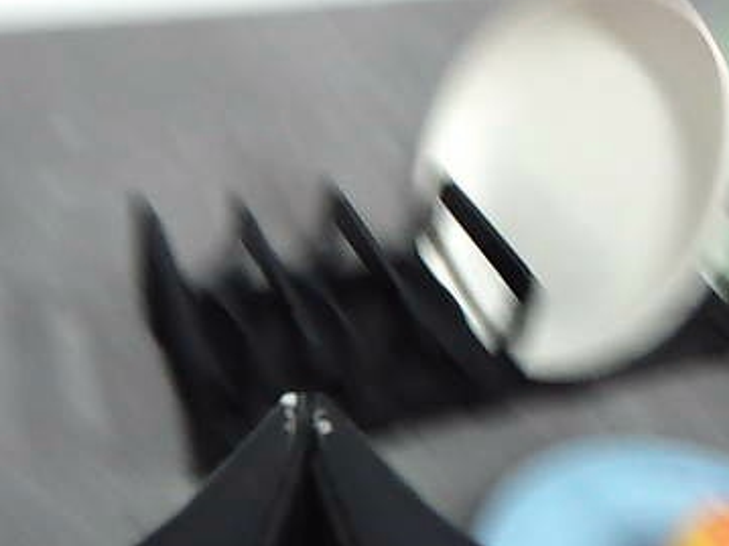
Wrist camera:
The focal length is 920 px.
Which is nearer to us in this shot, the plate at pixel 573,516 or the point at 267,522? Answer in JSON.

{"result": "point at 267,522"}

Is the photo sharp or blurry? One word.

Blurry

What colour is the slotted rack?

Black

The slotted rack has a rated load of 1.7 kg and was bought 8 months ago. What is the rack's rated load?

1.7 kg

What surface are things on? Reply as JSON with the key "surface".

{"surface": "grey tabletop"}

